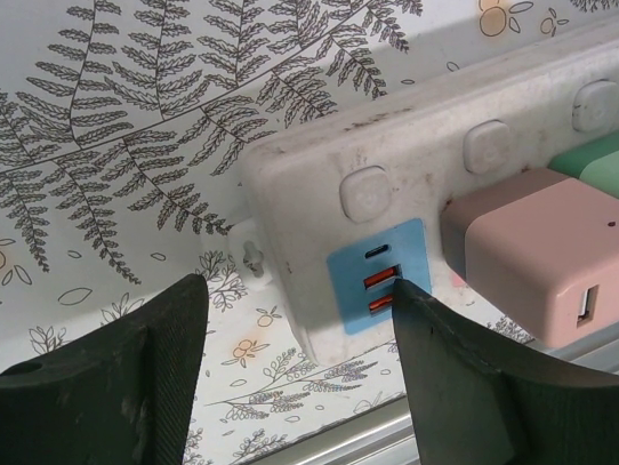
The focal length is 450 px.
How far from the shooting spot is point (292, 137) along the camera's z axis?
0.132 meters

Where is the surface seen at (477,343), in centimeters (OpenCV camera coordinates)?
(3.3, 2.2, 9.0)

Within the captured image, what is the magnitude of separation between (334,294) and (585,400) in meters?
0.096

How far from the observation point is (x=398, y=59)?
0.494ft

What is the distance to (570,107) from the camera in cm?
14.6

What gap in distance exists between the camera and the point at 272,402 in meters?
0.194

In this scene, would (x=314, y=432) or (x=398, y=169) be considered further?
(x=314, y=432)

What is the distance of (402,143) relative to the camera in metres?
0.129

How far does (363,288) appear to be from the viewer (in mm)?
146

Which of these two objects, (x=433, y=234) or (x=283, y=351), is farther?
(x=283, y=351)

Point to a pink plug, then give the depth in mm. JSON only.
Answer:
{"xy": [555, 256], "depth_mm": 111}

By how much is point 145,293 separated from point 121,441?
0.261ft

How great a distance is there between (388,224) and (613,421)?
9.4cm

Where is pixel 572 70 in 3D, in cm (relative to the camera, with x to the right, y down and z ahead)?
(8.2, -5.0, 14.0)

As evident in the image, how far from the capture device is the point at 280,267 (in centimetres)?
13.4

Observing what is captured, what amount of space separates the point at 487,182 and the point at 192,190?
9.5cm

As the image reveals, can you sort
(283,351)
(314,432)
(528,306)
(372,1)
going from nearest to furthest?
(528,306), (372,1), (283,351), (314,432)

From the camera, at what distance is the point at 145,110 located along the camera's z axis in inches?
5.09
